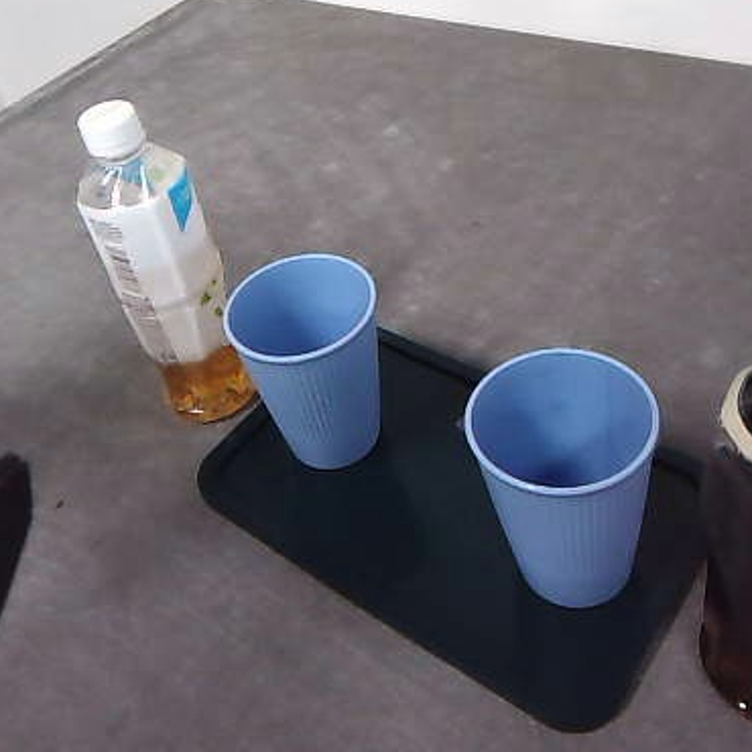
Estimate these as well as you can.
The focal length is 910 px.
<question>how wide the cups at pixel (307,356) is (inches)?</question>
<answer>roughly 2.9 in</answer>
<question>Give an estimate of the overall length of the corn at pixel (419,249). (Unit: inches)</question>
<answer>I don't see the corn anywhere in the frame.</answer>
